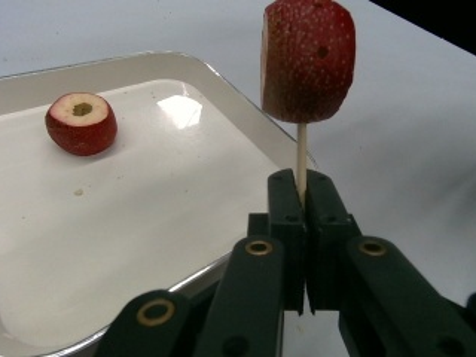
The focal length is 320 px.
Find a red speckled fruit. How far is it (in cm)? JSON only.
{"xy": [81, 121], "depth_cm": 15.2}
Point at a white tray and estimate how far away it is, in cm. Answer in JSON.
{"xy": [81, 232], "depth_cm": 13.5}
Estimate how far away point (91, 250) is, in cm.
13.1
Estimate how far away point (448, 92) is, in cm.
29.5
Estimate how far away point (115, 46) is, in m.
0.243
